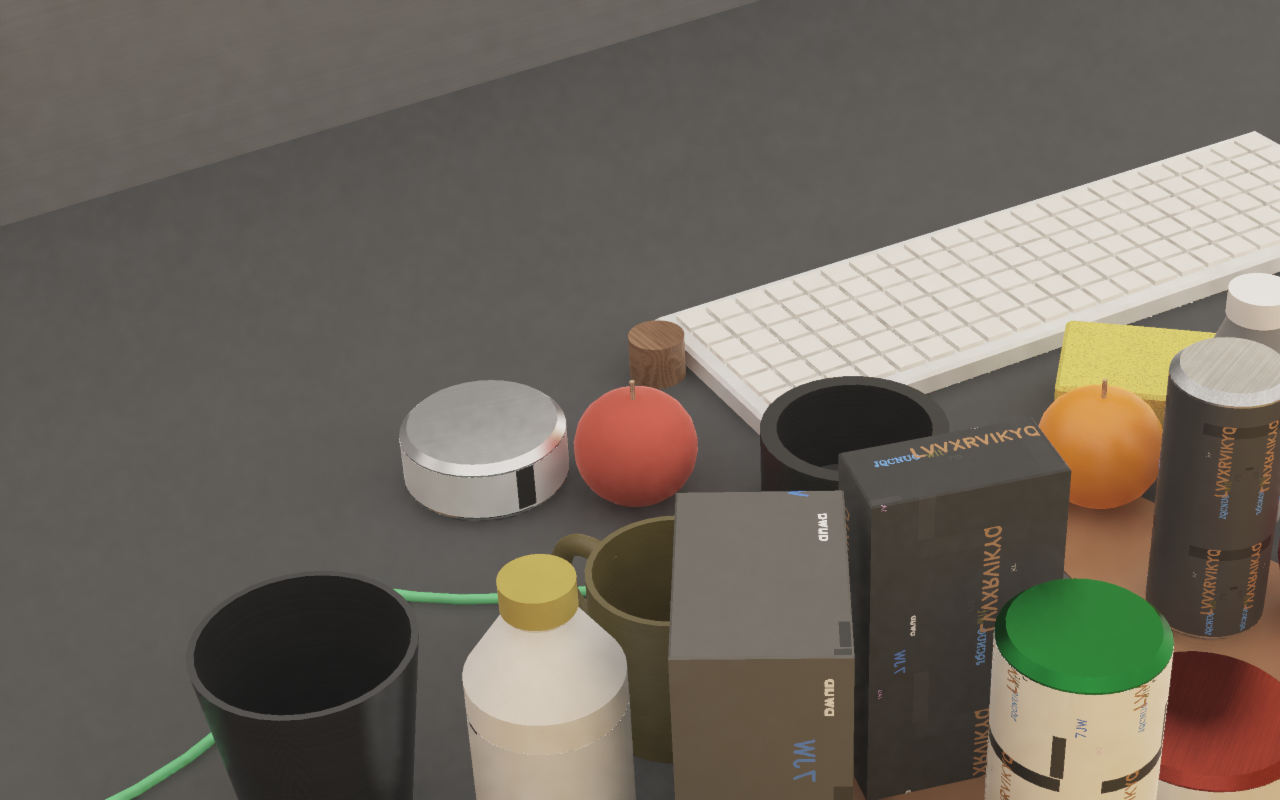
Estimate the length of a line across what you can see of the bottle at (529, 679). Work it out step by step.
True size: about 6.2 cm
Edges: (463, 684), (627, 674)
Size in the image = sqrt((627 - 463)^2 + (684 - 674)^2) = 164 px
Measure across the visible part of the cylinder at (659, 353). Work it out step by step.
True size: about 3.0 cm
Edges: (629, 355), (684, 353)
Size in the image = sqrt((684 - 629)^2 + (355 - 353)^2) = 55 px
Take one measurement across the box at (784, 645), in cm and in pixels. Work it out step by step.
True size: about 6.5 cm
Edges: (669, 645), (853, 645)
Size in the image = 853 - 669 = 184 px
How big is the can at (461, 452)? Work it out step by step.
True size: about 8.3 cm
Edges: (402, 459), (567, 442)
Size in the image = sqrt((567 - 402)^2 + (459 - 442)^2) = 166 px
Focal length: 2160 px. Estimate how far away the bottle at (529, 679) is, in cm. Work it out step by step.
Distance from the camera = focal length * true size / size in the image = 2160 * 6.2 / 164 = 81.7 cm
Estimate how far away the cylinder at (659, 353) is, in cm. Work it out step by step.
Distance from the camera = focal length * true size / size in the image = 2160 * 3.0 / 55 = 117.8 cm
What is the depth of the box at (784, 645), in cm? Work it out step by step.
Distance from the camera = focal length * true size / size in the image = 2160 * 6.5 / 184 = 76.3 cm
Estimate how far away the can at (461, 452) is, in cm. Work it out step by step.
Distance from the camera = focal length * true size / size in the image = 2160 * 8.3 / 166 = 108.0 cm
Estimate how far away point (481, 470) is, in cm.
106.5
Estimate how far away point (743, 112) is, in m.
1.46
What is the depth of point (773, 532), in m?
0.81
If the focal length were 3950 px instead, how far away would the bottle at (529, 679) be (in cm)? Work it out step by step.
Distance from the camera = focal length * true size / size in the image = 3950 * 6.2 / 164 = 149.3 cm
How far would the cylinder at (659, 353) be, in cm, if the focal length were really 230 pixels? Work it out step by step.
Distance from the camera = focal length * true size / size in the image = 230 * 3.0 / 55 = 12.5 cm
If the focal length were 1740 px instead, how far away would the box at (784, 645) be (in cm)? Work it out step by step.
Distance from the camera = focal length * true size / size in the image = 1740 * 6.5 / 184 = 61.5 cm
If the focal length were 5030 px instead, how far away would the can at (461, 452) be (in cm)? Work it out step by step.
Distance from the camera = focal length * true size / size in the image = 5030 * 8.3 / 166 = 251.5 cm
